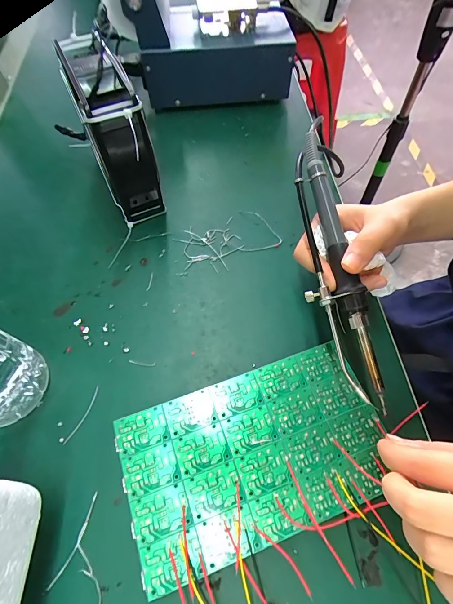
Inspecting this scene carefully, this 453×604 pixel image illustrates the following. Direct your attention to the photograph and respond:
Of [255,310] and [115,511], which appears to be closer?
[115,511]

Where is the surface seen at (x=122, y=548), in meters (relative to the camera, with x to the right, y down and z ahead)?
(-0.065, 0.154, 0.209)

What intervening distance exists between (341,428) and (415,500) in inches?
3.00

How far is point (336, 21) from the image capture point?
106.1 cm

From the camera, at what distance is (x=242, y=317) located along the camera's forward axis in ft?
0.953

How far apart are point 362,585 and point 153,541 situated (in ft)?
0.420

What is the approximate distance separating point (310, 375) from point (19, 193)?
0.372 metres

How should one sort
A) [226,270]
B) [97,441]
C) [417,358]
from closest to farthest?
[97,441], [226,270], [417,358]

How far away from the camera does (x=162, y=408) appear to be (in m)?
0.237

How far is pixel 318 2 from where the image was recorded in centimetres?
99.3

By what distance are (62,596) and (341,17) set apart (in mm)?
1461

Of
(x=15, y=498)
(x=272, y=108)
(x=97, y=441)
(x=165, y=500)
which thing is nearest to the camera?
(x=15, y=498)

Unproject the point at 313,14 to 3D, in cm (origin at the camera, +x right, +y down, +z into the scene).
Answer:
(26.3, -86.5, 100.3)

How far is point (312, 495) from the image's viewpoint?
0.211 metres

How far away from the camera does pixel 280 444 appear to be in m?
0.226

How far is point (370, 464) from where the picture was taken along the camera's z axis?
0.220 m

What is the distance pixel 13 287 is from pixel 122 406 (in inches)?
6.28

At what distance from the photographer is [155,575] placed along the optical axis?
0.628 ft

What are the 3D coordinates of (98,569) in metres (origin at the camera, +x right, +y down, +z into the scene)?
(-0.078, 0.163, 0.203)

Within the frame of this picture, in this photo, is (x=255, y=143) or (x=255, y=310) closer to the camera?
(x=255, y=310)

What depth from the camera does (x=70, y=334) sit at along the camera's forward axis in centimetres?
28.2

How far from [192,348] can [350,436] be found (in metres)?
0.133

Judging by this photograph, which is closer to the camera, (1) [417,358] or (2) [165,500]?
(2) [165,500]
